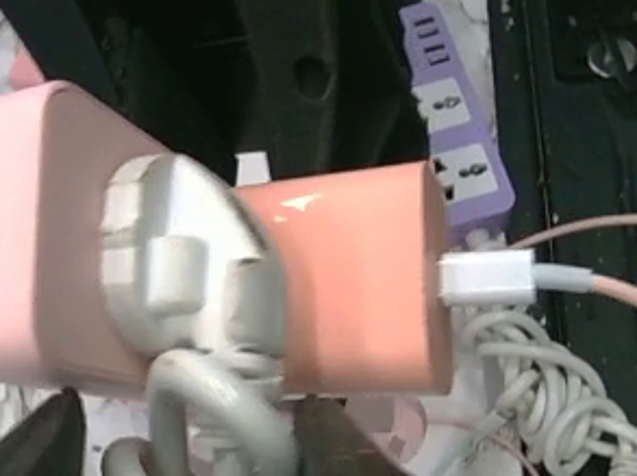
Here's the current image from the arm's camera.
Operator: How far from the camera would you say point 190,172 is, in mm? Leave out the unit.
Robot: 135
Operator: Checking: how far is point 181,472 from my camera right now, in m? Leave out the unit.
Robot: 0.127
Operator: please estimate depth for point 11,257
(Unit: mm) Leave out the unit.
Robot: 113
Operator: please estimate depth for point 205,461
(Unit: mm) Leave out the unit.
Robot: 126
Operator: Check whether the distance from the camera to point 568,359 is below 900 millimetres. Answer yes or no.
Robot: Yes
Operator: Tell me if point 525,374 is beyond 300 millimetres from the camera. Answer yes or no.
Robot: Yes
